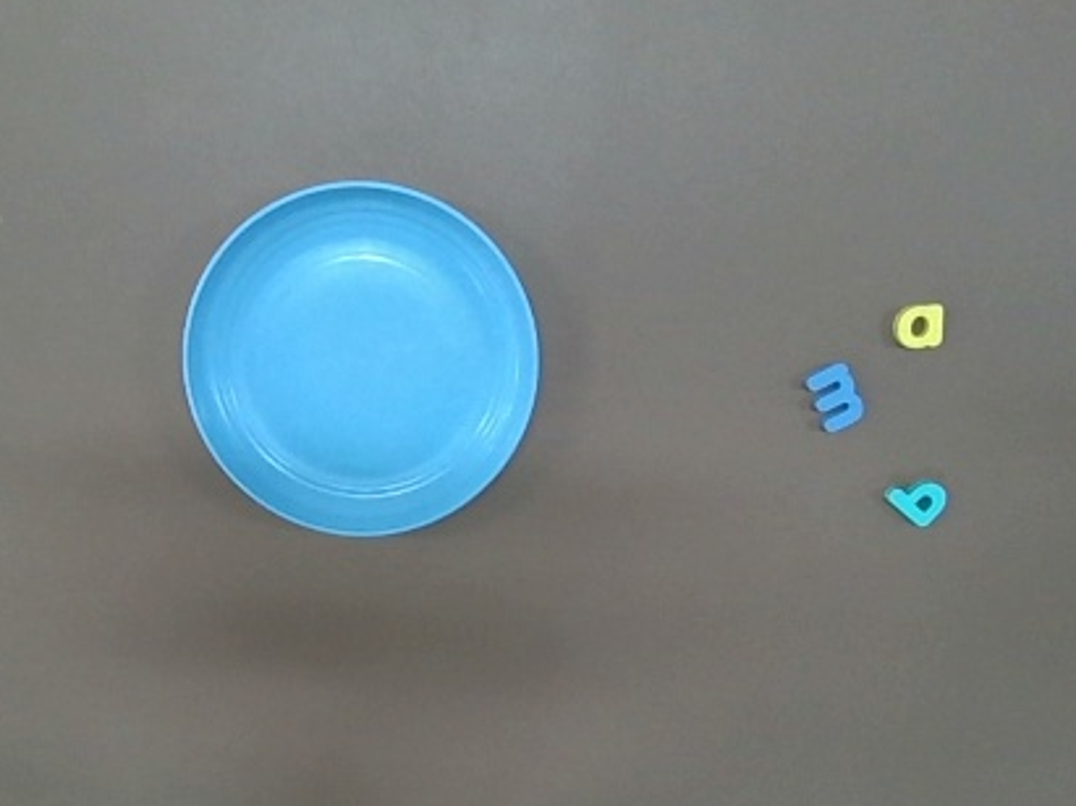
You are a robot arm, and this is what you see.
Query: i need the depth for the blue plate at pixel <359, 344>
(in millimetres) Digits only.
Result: 581
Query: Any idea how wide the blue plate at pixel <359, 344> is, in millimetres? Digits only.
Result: 198
